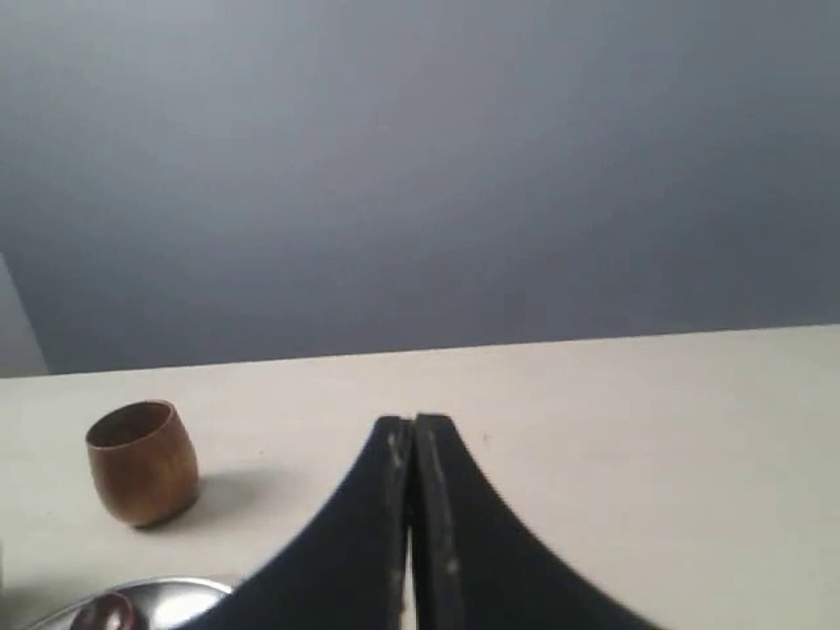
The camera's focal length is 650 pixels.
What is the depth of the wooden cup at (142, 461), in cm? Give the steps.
Actual size ≈ 9.5 cm
Endpoints: (124, 406), (162, 520)
Apparent size = √((162 - 124)² + (520 - 406)²) = 120 px
Distance from the camera = focal length × actual size / apparent size = 650 × 9.5 / 120 = 51.5 cm
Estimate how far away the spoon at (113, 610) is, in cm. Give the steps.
Actual size ≈ 3.7 cm
Endpoints: (79, 610), (134, 610)
Apparent size = 134 - 79 = 55 px
Distance from the camera = focal length × actual size / apparent size = 650 × 3.7 / 55 = 43.7 cm
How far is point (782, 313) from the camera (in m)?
0.836
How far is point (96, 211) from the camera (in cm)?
95.6
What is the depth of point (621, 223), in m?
0.829
